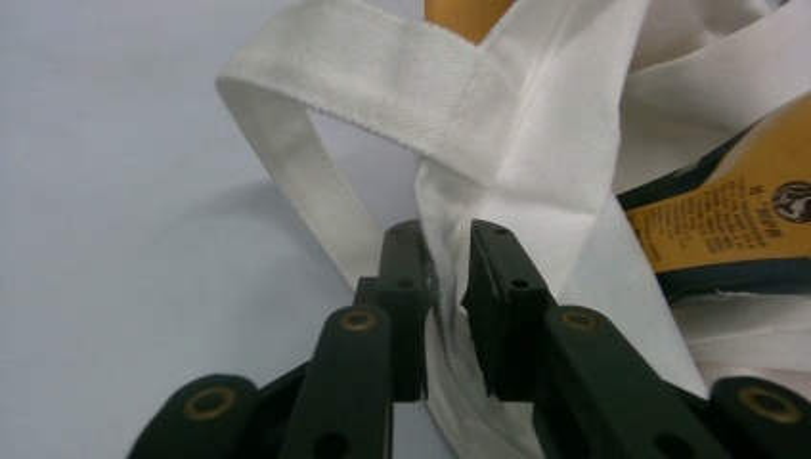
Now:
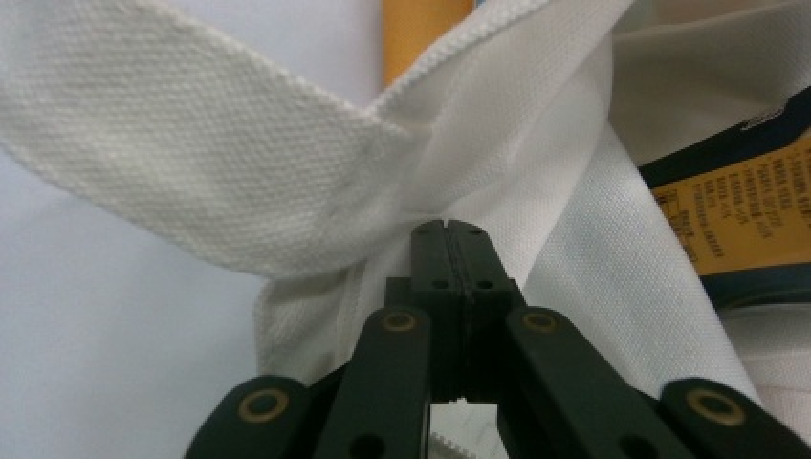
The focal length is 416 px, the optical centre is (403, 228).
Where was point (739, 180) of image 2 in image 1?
[669, 210]
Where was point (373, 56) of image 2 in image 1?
hidden
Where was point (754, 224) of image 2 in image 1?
[677, 239]
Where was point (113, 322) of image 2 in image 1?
[238, 289]
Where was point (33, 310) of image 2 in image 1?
[189, 277]
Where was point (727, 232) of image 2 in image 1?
[662, 244]
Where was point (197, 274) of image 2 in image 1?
[293, 259]
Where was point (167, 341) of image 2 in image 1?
[272, 304]
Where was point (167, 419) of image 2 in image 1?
[272, 358]
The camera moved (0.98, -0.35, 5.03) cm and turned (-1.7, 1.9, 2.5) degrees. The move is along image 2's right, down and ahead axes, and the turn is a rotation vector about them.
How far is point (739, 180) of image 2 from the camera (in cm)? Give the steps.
Match in image 1: (669, 210)
Lens distortion: small
Without the rotation = (669, 210) rotated by (1.7, -1.9, -2.5) degrees = (649, 187)
Disparity in x = 649 - 739 = -90 px
Pixels from centre = 649 - 403 = 246 px
Depth = (focal length * move right - pixels from centre * move ahead) / disparity = (416 * 0.98 - 246 * 5.03) / (-90) = (407.68 - 1237.38) / (-90) = -829.7 / (-90) = 9.2 cm
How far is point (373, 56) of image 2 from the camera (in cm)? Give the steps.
Match in image 1: hidden, so can't triangulate
Depth by eye: about 16.3 cm
